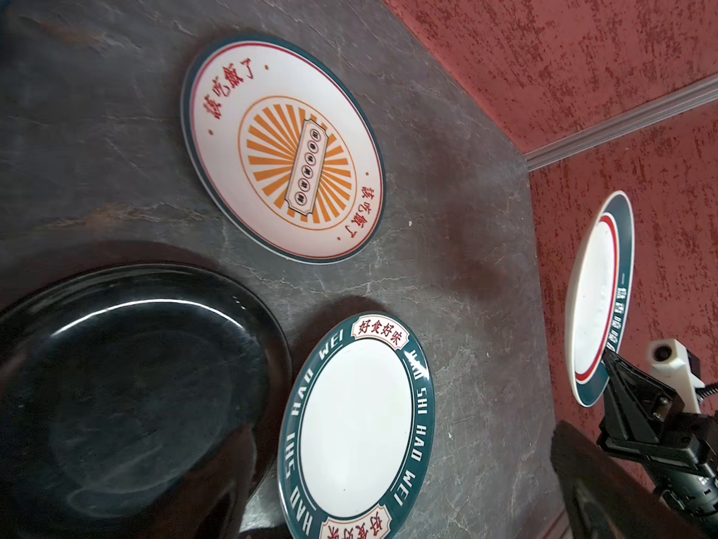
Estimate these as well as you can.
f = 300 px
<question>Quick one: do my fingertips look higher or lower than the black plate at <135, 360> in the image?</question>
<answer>Lower.</answer>
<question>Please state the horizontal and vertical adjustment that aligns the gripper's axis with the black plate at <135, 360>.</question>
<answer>Left: 14.7 cm; down: 3.0 cm.</answer>
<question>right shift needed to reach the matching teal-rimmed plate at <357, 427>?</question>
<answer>No.</answer>
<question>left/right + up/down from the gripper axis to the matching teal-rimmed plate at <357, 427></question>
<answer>Left: 3.9 cm; down: 15.0 cm.</answer>
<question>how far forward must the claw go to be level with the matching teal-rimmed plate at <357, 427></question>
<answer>11.9 cm.</answer>
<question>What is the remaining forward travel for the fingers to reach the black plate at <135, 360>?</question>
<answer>6.8 cm.</answer>
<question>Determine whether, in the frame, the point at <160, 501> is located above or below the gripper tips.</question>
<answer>Below.</answer>
